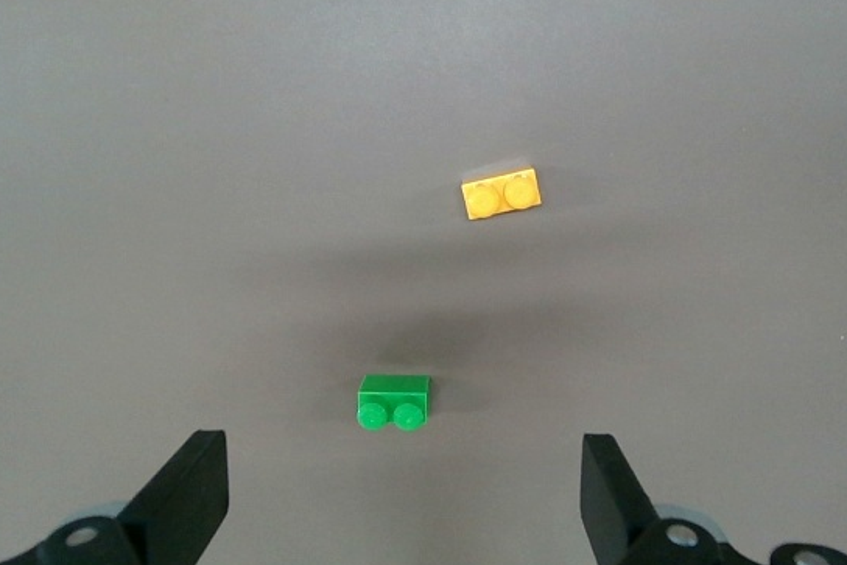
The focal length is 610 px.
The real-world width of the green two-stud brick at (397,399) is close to 2.4 inches.
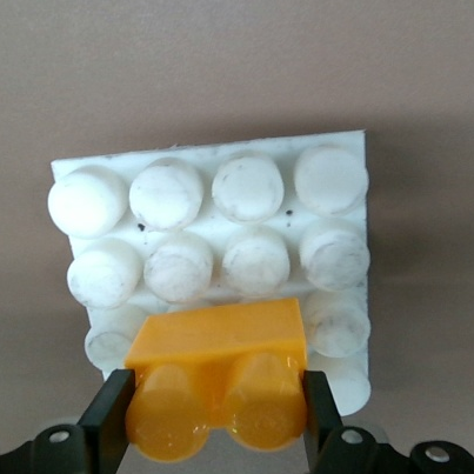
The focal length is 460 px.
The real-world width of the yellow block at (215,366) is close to 2.1 inches.
